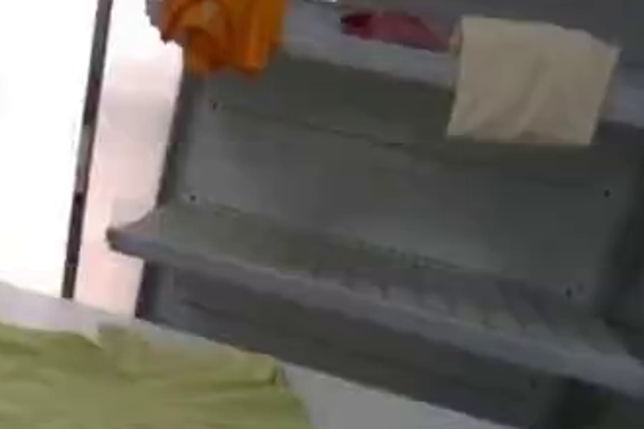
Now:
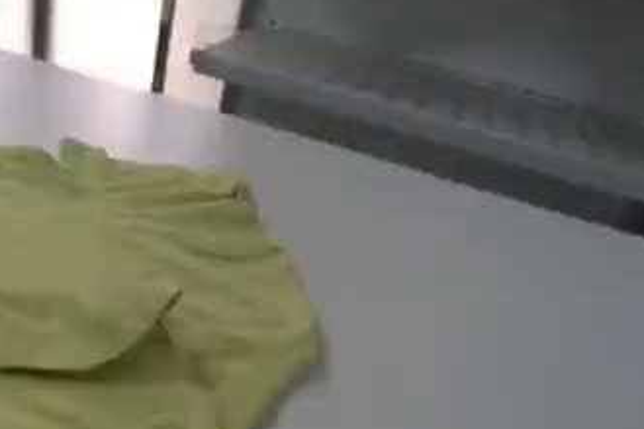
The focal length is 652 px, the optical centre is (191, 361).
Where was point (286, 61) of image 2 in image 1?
[207, 239]
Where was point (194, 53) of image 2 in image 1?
[111, 232]
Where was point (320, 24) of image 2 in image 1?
[239, 201]
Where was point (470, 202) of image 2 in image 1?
out of view
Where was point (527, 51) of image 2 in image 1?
[443, 229]
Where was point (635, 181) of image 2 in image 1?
[573, 360]
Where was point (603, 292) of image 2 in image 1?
out of view
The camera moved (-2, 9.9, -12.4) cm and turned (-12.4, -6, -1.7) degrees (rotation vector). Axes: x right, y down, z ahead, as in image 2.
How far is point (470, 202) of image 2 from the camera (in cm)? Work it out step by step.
In image 1: out of view, so can't triangulate
Depth ≈ 58.7 cm
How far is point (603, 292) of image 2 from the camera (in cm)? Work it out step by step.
In image 1: out of view, so can't triangulate
Depth ≈ 48.4 cm
